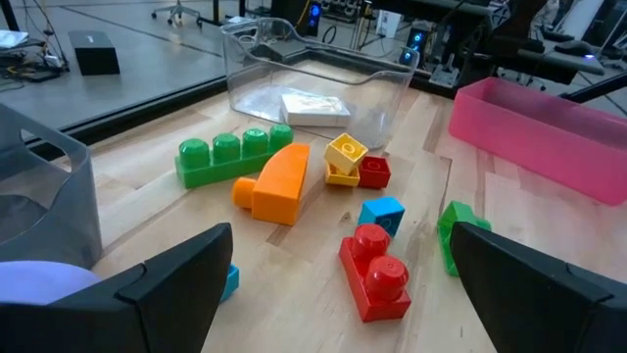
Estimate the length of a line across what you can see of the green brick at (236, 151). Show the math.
Physical size ≈ 12.1 cm
Endpoints: (175, 167), (292, 138)
Apparent size = √((292 − 175)² + (167 − 138)²) = 121 px
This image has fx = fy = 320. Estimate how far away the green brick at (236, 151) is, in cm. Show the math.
Distance = focal length × physical size / apparent size = 320 × 12.1 / 121 = 32.0 cm
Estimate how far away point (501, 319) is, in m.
0.083
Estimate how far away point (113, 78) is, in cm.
246.8
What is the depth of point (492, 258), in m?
0.086
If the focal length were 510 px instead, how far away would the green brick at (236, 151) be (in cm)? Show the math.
Distance = focal length × physical size / apparent size = 510 × 12.1 / 121 = 51.0 cm
